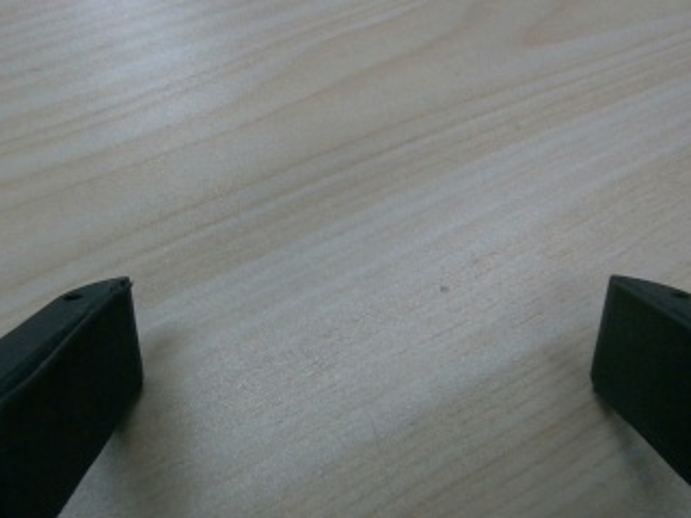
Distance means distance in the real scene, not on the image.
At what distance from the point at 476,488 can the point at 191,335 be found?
0.070 metres

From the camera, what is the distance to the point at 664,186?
13.7 cm

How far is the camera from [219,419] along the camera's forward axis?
0.098m

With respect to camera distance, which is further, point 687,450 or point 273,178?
point 273,178

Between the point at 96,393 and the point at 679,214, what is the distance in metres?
0.148

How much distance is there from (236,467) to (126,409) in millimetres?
28

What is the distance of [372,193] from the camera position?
0.427ft

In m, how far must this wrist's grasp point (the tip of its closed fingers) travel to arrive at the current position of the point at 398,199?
0.030

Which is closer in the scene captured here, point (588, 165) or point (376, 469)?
point (376, 469)

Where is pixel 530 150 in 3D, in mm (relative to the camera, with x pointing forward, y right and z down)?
(141, 55, -32)

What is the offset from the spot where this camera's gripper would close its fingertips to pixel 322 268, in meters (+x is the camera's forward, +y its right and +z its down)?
(0.005, -0.012, -0.004)

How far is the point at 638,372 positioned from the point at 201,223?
0.100 meters

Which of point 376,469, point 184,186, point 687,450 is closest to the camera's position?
point 687,450

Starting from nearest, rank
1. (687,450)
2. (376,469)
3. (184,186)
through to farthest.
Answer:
(687,450) < (376,469) < (184,186)

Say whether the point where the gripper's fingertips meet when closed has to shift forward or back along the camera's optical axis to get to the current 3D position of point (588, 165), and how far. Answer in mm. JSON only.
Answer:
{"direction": "forward", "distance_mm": 27}

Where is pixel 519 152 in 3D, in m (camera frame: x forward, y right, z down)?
(0.140, 0.051, -0.032)

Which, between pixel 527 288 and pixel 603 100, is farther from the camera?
pixel 603 100

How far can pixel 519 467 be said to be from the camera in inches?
3.82

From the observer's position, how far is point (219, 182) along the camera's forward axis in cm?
12.8

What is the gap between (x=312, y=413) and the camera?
10.0 cm

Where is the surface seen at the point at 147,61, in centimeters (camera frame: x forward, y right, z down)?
(14.8, -6.4, -6.4)

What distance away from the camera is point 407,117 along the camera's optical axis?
5.70 inches

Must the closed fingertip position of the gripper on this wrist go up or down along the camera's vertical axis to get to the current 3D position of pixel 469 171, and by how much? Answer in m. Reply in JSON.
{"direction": "up", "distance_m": 0.032}

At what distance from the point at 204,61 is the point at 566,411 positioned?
14.3cm

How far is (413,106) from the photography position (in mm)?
147

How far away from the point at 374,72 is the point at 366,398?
105 mm

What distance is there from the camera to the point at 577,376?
10.7cm
